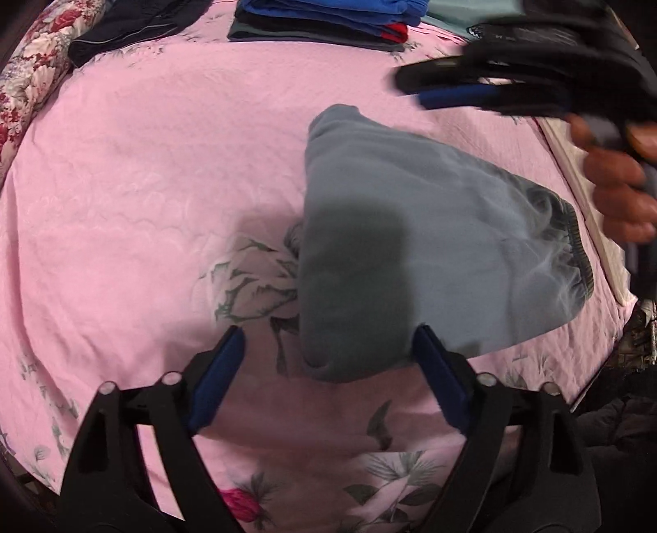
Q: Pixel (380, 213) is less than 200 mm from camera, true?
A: Yep
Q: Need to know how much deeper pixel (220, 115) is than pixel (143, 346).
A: Approx. 69 mm
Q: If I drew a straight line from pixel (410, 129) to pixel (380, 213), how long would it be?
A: Approx. 147 mm
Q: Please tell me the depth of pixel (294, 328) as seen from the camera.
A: Approx. 129 mm
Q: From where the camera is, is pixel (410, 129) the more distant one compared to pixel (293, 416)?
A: Yep
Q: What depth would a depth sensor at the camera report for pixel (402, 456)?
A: Approx. 105 mm
